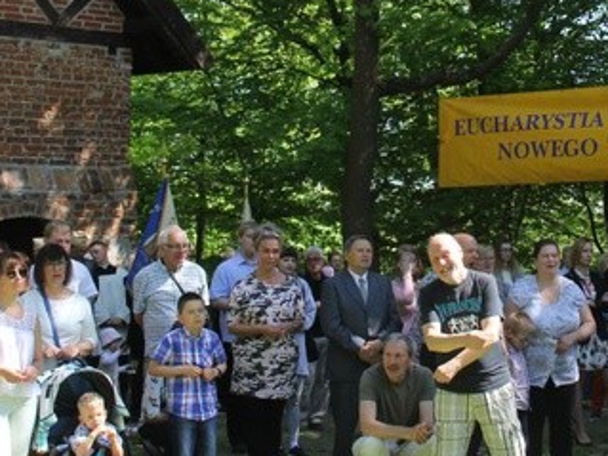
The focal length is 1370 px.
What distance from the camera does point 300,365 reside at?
35.6ft

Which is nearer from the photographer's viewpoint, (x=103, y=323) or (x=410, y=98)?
(x=103, y=323)

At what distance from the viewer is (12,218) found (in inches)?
585

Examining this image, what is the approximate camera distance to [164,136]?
73.3 ft

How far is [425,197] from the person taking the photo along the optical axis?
20.4 m

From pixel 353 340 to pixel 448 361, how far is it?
66.7 inches

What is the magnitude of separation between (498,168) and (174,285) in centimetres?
533

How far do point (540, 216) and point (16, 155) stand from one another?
11.0 metres

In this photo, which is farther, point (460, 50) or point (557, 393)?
point (460, 50)

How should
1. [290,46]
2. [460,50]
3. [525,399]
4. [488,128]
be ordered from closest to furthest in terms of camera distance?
[525,399]
[488,128]
[460,50]
[290,46]

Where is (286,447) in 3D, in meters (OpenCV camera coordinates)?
(-0.14, 1.82, 11.54)

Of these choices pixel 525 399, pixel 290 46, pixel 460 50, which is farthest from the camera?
pixel 290 46

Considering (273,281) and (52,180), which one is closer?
(273,281)

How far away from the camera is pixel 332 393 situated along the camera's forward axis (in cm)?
997

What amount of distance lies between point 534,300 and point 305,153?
33.5ft

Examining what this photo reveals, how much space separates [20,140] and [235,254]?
3.79m

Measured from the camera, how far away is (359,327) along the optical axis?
9.69 meters

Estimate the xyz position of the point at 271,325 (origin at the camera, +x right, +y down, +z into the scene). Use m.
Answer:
(-0.21, 0.65, 9.30)

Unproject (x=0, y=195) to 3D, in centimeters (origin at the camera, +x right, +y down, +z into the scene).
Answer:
(-314, -34, 1446)

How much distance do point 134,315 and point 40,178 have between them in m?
4.60

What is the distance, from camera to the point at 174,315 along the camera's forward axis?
1002 cm

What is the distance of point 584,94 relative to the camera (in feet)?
44.5

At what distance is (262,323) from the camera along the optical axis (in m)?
9.30
